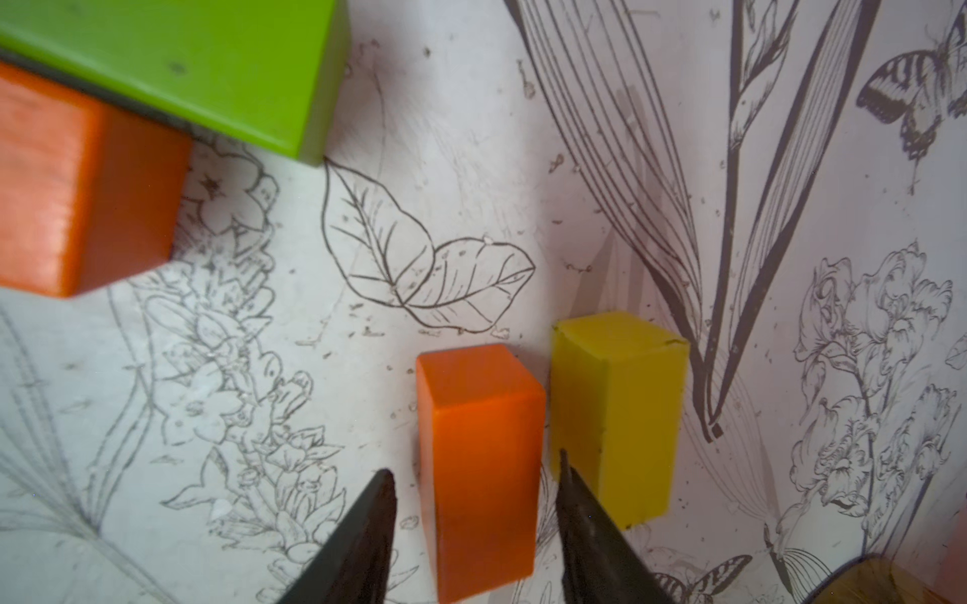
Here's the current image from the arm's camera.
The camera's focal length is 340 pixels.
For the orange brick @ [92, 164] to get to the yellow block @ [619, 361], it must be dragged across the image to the right.
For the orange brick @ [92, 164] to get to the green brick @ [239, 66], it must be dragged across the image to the right.
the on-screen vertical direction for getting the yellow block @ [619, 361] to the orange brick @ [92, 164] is up
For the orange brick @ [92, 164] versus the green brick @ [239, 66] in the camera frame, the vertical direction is down.
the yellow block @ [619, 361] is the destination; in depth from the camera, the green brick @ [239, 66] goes farther
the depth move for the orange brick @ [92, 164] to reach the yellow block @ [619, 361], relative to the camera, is farther
